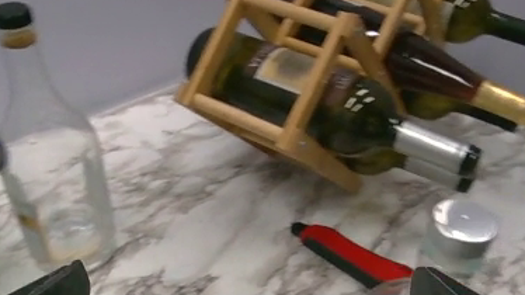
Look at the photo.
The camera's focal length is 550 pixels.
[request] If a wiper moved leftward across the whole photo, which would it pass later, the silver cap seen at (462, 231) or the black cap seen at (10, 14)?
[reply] the black cap
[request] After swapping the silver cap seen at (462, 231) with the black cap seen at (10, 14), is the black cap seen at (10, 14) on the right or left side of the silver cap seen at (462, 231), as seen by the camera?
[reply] right
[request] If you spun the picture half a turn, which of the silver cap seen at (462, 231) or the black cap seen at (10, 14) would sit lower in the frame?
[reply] the black cap
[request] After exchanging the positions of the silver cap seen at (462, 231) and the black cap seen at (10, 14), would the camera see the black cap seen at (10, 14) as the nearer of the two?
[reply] yes
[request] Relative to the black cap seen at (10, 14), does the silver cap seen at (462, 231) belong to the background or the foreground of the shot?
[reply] the foreground
